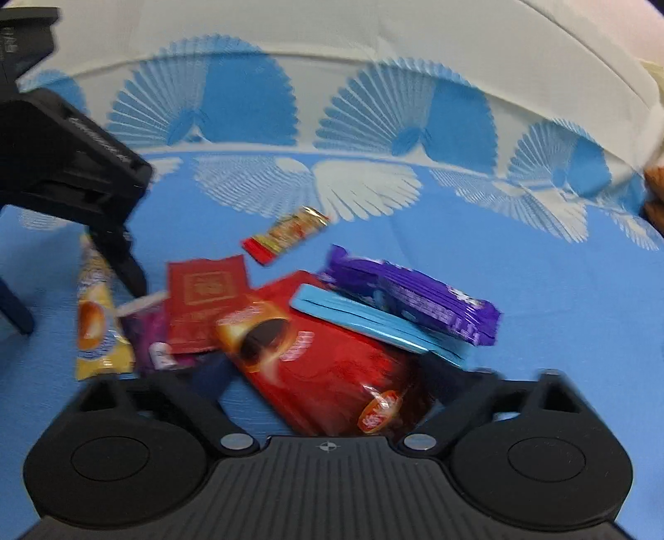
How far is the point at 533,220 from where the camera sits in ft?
1.002

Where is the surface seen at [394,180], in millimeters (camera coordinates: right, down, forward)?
(74, -113, 340)

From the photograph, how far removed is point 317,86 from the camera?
332 mm

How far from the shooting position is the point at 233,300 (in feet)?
0.544

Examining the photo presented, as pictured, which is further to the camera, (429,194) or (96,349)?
(429,194)

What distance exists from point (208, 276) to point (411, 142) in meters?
0.322

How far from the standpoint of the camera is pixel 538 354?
0.158 meters

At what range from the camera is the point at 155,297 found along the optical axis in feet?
0.558

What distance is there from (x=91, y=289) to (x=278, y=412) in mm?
125

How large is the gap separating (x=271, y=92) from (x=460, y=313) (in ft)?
1.103

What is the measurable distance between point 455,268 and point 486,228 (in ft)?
0.303

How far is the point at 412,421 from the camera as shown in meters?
0.127

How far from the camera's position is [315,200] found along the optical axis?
11.06 inches

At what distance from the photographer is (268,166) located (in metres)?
0.333

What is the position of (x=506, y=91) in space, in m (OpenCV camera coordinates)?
(0.263, -0.279, 0.345)

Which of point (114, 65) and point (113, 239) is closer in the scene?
point (113, 239)

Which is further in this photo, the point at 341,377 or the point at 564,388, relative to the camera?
the point at 341,377

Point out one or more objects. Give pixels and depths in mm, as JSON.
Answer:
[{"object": "light blue flat pack", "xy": [374, 328], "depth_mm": 151}, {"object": "big red packet", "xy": [324, 362], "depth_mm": 136}, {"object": "purple bar packet", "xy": [415, 299], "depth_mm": 157}, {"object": "yellow packet", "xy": [93, 328], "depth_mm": 128}, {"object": "flat red sachet", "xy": [203, 303], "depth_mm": 163}]
